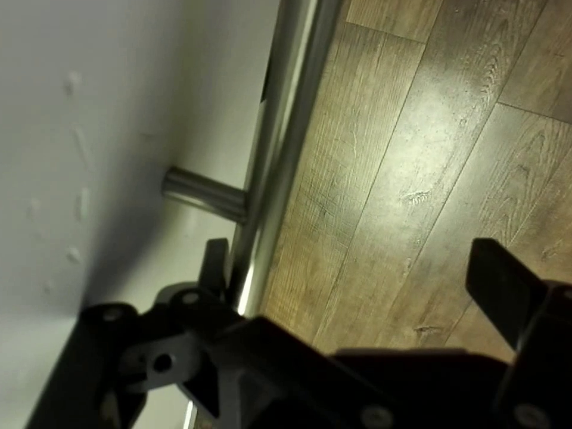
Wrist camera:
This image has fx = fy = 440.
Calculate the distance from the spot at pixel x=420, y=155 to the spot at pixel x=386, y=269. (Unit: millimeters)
290 millimeters.

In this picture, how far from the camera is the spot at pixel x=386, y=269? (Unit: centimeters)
103.6 centimeters.

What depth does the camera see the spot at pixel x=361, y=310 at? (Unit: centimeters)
111.7 centimeters.

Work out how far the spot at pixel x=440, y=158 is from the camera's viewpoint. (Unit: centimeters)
88.0 centimeters.

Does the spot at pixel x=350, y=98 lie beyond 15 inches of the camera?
Yes.

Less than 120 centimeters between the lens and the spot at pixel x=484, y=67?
Yes.

